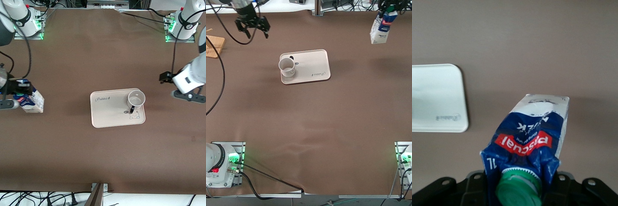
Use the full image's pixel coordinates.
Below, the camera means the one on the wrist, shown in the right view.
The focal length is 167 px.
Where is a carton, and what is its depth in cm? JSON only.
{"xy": [529, 141], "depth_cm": 13.0}
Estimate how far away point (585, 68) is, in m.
0.463
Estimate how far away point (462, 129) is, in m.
0.549
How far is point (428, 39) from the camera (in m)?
0.492
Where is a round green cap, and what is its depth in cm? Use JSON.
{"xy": [519, 185], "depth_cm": 10.3}
